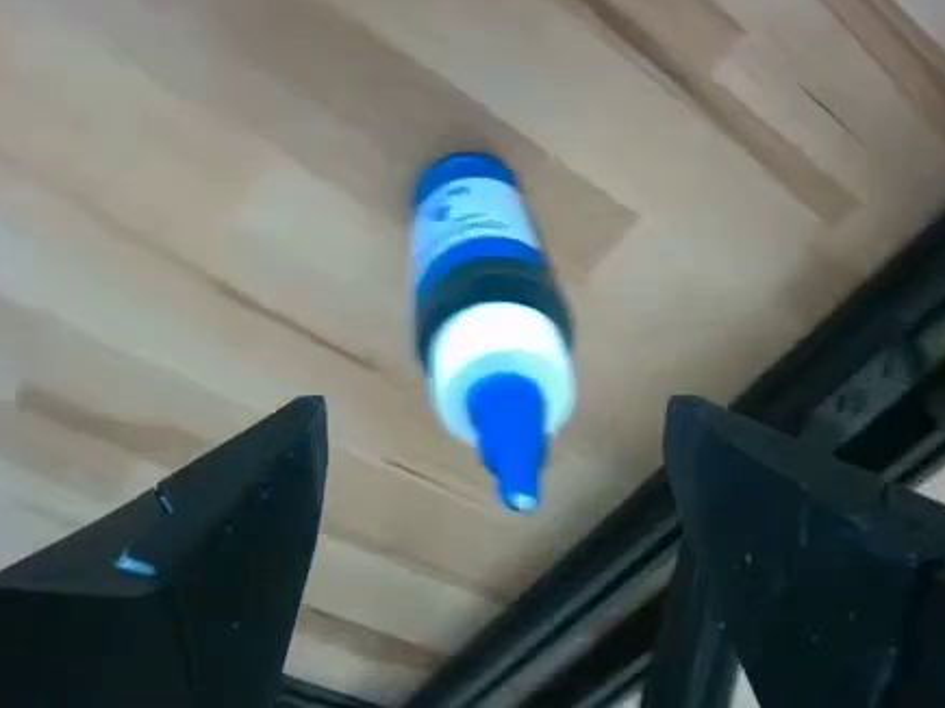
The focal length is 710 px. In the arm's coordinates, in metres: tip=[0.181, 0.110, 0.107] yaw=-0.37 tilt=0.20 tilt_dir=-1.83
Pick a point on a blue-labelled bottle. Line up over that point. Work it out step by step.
Blue-labelled bottle: pixel (489, 305)
Spot straight below the gripper: (497, 316)
Error right in the picture: about -0.002 m
Error up in the picture: about 0.002 m
Picture right, in the arm's axes = (cos(yaw), sin(yaw)) = (cos(-0.37), sin(-0.37)) = (0.932, -0.362)
Picture up, in the arm's axes = (-sin(yaw), cos(yaw)) = (0.362, 0.932)
Move = error right * picture right + error up * picture up = -0.002 * (0.932, -0.362) + 0.002 * (0.362, 0.932) = (-0.001, 0.003) m
New position = tip + move = (0.181, 0.110) + (-0.001, 0.003) = (0.180, 0.113) m
Distance to move = sqrt((-0.001)^2 + 0.003^2) = 0.003 m
Already lined up (within 0.02 m)? 0.003 < 0.02, so yes
